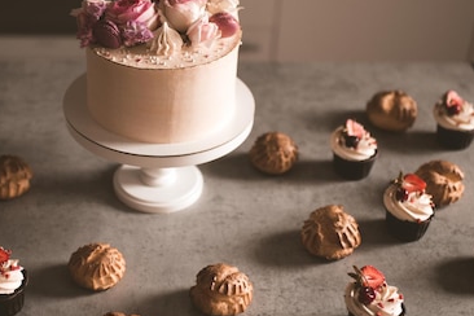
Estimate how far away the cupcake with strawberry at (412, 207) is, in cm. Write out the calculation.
Opposite edges: (409, 173), (408, 242)
Real span ≈ 13.4 cm
Span in the image = √((409 − 408)² + (242 − 173)²) = 69 px
Focal length ≈ 840 px
Distance = focal length × real span ÷ span in the image = 840 × 13.4 ÷ 69 = 163.1 cm
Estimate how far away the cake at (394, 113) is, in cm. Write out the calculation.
Opposite edges: (365, 110), (417, 110)
Real span ≈ 12.1 cm
Span in the image = 417 − 365 = 52 px
Distance = focal length × real span ÷ span in the image = 840 × 12.1 ÷ 52 = 195.5 cm
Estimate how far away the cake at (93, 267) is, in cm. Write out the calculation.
Opposite edges: (67, 266), (125, 266)
Real span ≈ 10.4 cm
Span in the image = 125 − 67 = 58 px
Distance = focal length × real span ÷ span in the image = 840 × 10.4 ÷ 58 = 150.6 cm
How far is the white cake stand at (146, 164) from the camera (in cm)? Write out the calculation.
Opposite edges: (65, 122), (254, 122)
Real span ≈ 37.4 cm
Span in the image = 254 − 65 = 189 px
Distance = focal length × real span ÷ span in the image = 840 × 37.4 ÷ 189 = 166.2 cm
